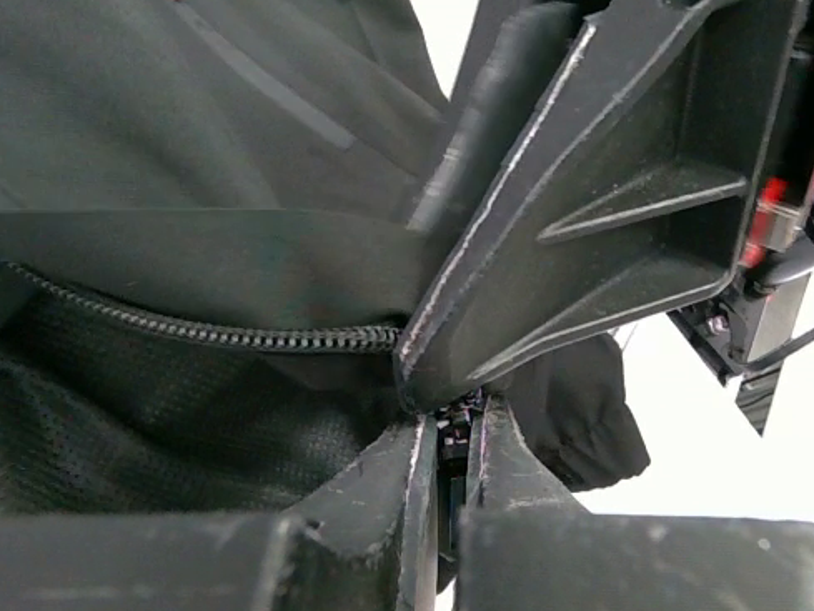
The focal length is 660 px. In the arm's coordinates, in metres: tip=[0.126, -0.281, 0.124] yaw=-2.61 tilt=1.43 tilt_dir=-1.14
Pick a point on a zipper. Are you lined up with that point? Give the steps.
Zipper: at (215, 328)
Where the gripper would land if lowered vertically: (463, 408)
Gap right in the picture ≈ -0.056 m
Gap up in the picture ≈ 0.003 m
Picture right, in the arm's axes = (cos(yaw), sin(yaw)) = (cos(-2.61), sin(-2.61)) = (-0.862, -0.507)
Picture up, in the arm's axes = (-sin(yaw), cos(yaw)) = (0.507, -0.862)
Move = gap right · picture right + gap up · picture up = -0.056 · (-0.862, -0.507) + 0.003 · (0.507, -0.862) = (0.050, 0.026) m
Goal = tip + move = (0.126, -0.281) + (0.050, 0.026) = (0.176, -0.255) m
Length of the move = √(0.050² + 0.026²) = 0.056 m
Lined up (within 0.02 m)? 0.056 ≥ 0.02, so no
